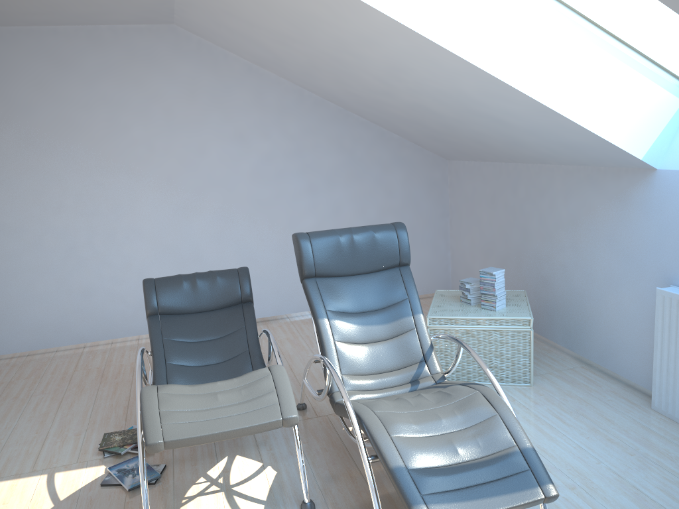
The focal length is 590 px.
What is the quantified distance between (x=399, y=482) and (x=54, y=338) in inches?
171

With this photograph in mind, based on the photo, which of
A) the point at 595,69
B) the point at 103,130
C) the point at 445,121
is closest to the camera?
the point at 595,69

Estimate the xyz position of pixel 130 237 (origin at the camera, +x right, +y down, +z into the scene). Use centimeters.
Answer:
(-199, -16, 561)

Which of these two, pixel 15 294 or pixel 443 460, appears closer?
pixel 443 460

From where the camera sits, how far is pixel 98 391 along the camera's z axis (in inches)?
181

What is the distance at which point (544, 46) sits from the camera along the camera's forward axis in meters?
3.28

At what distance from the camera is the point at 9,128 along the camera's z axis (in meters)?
5.17

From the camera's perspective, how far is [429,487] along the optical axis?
2389 millimetres

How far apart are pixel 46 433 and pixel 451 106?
141 inches

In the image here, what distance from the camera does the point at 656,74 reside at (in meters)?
3.52

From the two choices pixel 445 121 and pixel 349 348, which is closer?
pixel 349 348

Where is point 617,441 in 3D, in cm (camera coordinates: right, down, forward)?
(160, 108, 339)

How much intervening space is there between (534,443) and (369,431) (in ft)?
4.35

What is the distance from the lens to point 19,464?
11.7ft

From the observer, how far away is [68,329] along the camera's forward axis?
18.4ft

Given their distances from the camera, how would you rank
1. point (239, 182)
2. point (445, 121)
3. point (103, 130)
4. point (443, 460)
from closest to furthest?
point (443, 460)
point (445, 121)
point (103, 130)
point (239, 182)

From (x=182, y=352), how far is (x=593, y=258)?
117 inches

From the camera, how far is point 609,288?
4169 mm

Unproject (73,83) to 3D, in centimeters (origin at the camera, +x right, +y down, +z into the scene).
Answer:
(-238, -153, 525)

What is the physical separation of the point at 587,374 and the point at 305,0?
3223mm

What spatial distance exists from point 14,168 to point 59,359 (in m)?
1.76

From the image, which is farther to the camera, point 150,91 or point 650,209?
point 150,91

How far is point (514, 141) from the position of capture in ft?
14.5
